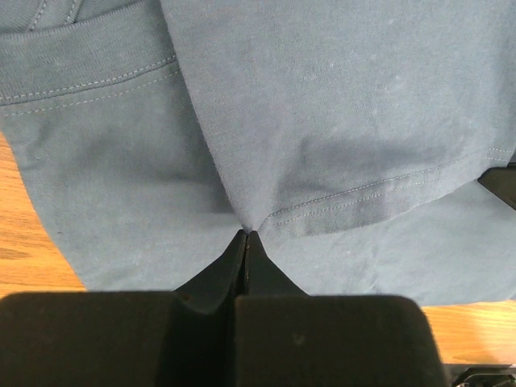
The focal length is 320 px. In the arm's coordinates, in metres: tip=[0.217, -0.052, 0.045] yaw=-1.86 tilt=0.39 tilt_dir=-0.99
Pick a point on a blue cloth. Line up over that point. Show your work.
Blue cloth: pixel (246, 218)
Going straight down, the gripper lands at: (237, 202)
Offset right in the image ≈ 0.005 m
Offset up in the image ≈ -0.012 m
Image right, in the arm's axes = (cos(yaw), sin(yaw)) = (cos(-1.86), sin(-1.86)) = (-0.285, -0.958)
Image up, in the arm's axes = (-sin(yaw), cos(yaw)) = (0.958, -0.285)
Move = offset right · image right + offset up · image up = 0.005 · (-0.285, -0.958) + (-0.012) · (0.958, -0.285) = (-0.013, -0.001) m
Target = tip + move = (0.217, -0.052) + (-0.013, -0.001) = (0.204, -0.053) m
Distance to move = √((-0.013)² + (-0.001)²) = 0.013 m
Lined up before the move (within 0.02 m)? 0.013 < 0.02, so yes
